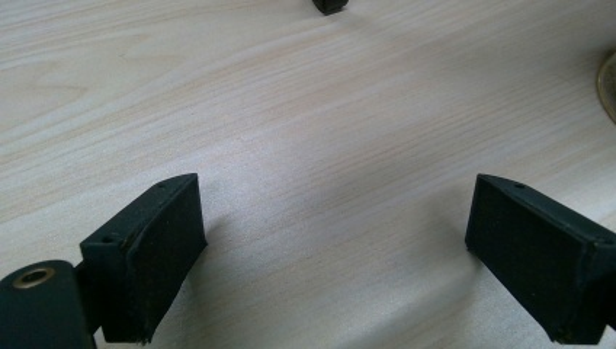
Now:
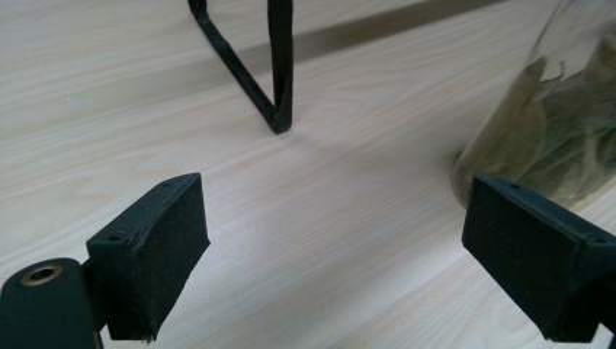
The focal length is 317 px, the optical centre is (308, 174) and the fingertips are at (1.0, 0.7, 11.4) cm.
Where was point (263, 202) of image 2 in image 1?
[305, 106]
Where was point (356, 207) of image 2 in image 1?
[446, 119]
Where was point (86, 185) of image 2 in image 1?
[53, 71]
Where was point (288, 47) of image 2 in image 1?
out of view
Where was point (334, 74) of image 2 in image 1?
out of view
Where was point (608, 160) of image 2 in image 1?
out of view
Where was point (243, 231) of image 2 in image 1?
[274, 145]
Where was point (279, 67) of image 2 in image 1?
out of view
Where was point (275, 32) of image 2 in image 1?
out of view
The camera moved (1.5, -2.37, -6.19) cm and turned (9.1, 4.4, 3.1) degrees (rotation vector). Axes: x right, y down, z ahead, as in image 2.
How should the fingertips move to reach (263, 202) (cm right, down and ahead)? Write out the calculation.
In image 1: (305, 106)
Lens distortion: small
Without the rotation = (305, 106) rotated by (-9.1, -4.4, -3.1) degrees = (279, 158)
Disparity in y = 158 − 202 = -44 px
Pixels from centre = 158 − 174 = -16 px
Depth = (focal length × move down − pixels from centre × move ahead) / disparity = (317 × (-2.37) − (-16) × (-6.19)) / (-44) = (-751.29 − 99.04) / (-44) = -850.33 / (-44) = 19.3 cm
Right of the camera = (x − centre x) × depth / focal length = (263 − 308) × 19.3 / 317 = -2.7 cm
Down from the camera = (y − centre y) × depth / focal length = (202 − 174) × 19.3 / 317 = 1.7 cm
Offset = (right, down, depth) − fingertips = (-2.7, 1.7, 19.3) − (1.0, 0.7, 11.4) = (-3.7, 1.0, 7.9) cm
If I closed now, would that point be between the fingertips? no
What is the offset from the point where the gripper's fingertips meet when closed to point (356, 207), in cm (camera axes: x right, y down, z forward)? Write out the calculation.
In image 1: (446, 119)
Lens distortion: small
Without the rotation = (446, 119) rotated by (-9.1, -4.4, -3.1) degrees = (414, 164)
Disparity in x = 414 − 356 = 58 px
Pixels from centre = 414 − 308 = 106 px
Depth = (focal length × move right − pixels from centre × move ahead) / disparity = (317 × 1.5 − 106 × (-6.19)) / 58 = (475.5 − (-656.14)) / 58 = 1131.64 / 58 = 19.5 cm
Right of the camera = (x − centre x) × depth / focal length = (356 − 308) × 19.5 / 317 = 3.0 cm
Down from the camera = (y − centre y) × depth / focal length = (207 − 174) × 19.5 / 317 = 2.0 cm
Offset = (right, down, depth) − fingertips = (3.0, 2.0, 19.5) − (1.0, 0.7, 11.4) = (2.0, 1.3, 8.1) cm
If I closed now, would that point be between the fingertips? no
